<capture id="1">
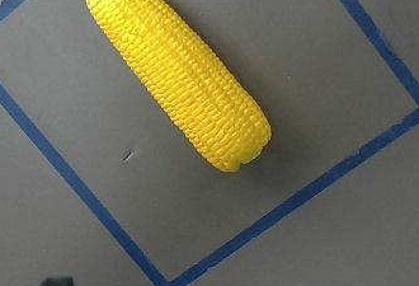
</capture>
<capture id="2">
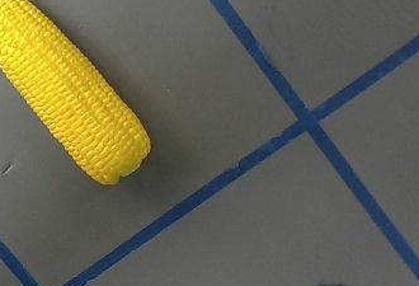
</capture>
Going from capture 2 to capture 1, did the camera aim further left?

Yes

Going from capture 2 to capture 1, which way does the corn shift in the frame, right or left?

Right

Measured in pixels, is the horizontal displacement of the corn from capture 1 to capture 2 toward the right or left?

Left

